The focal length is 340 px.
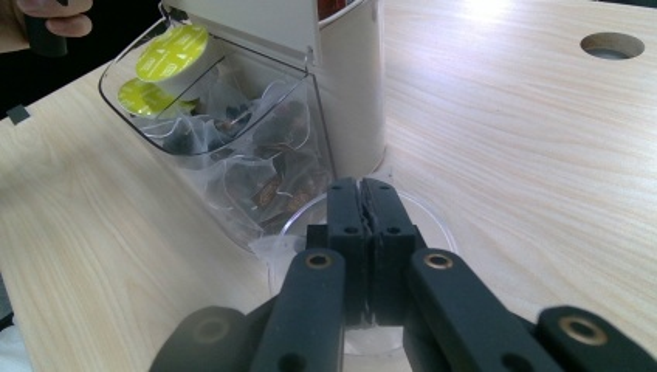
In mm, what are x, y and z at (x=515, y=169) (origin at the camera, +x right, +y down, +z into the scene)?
(139, -12, 250)

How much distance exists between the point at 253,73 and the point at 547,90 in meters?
0.258

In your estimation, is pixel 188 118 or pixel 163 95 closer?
pixel 188 118

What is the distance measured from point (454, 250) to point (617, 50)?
279 mm

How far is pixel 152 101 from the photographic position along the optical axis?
0.739 feet

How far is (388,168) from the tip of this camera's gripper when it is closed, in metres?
0.165

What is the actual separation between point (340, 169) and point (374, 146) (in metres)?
0.038

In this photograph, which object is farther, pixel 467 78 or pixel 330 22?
pixel 467 78

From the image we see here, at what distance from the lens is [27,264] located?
0.275 m

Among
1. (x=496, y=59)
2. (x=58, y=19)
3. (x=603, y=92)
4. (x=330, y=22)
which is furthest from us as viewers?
(x=496, y=59)

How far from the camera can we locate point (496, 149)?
0.265 m

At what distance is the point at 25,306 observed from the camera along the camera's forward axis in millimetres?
250

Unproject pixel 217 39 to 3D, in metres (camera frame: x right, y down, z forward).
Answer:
(-0.071, -0.094, 0.216)

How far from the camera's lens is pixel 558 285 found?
193 mm

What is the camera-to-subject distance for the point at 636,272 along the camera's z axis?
0.627 ft

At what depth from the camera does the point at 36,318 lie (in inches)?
9.51

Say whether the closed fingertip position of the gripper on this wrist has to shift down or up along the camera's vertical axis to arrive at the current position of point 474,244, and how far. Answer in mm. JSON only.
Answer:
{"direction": "down", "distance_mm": 32}

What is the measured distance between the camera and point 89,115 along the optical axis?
407 millimetres

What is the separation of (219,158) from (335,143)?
0.235 feet

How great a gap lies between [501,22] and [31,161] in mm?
547

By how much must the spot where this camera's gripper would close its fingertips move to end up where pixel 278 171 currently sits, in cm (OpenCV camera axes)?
(-3.7, -1.5, 7.9)

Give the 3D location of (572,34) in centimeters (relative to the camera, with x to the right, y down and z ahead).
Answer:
(25.1, -15.4, 34.2)

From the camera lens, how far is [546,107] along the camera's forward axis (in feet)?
0.933

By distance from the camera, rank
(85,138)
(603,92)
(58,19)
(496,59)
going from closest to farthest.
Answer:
1. (58,19)
2. (603,92)
3. (496,59)
4. (85,138)

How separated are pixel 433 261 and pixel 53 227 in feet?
1.148

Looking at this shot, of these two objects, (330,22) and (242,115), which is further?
(242,115)

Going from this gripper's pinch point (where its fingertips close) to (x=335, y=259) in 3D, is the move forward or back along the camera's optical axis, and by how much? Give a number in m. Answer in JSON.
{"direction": "back", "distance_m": 0.042}
